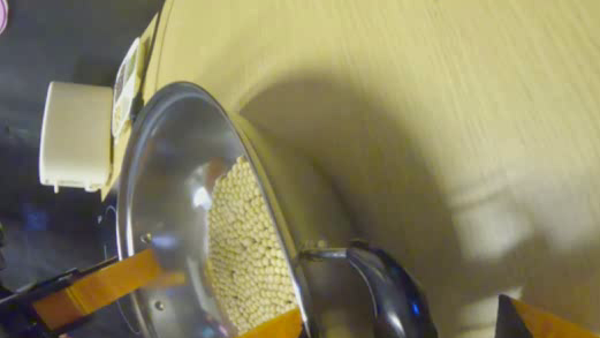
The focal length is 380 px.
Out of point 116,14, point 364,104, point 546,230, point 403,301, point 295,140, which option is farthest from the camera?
point 116,14

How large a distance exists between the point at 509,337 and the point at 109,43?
0.759 meters

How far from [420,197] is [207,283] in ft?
0.754

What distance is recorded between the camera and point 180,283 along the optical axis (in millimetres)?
320

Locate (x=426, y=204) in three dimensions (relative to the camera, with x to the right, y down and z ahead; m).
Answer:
(0.061, 0.020, 0.170)

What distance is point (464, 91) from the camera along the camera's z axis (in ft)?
0.512

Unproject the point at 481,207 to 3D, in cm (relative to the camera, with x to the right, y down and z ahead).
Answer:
(8.0, 2.0, 14.8)

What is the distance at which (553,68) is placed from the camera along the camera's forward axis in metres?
0.123

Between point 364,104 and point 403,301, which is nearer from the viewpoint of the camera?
point 403,301

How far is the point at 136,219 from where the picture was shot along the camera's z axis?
31.7 cm

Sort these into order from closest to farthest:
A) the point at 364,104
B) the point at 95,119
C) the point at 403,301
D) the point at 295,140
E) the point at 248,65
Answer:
the point at 403,301 → the point at 364,104 → the point at 295,140 → the point at 248,65 → the point at 95,119

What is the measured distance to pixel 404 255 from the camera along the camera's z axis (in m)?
0.179

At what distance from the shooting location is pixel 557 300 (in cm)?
11.8

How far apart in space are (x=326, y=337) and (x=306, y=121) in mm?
157

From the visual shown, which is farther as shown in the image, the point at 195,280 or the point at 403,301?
the point at 195,280

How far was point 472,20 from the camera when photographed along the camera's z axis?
0.152 metres

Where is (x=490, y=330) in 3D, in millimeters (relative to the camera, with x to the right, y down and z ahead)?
(83, 89, 142)

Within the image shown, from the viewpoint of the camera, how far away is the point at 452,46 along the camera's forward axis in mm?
161

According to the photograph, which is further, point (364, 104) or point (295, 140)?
point (295, 140)

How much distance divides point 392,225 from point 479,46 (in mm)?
112

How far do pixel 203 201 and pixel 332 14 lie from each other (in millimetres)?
199

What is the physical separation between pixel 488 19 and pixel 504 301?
0.147m

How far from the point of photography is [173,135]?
27.0 cm
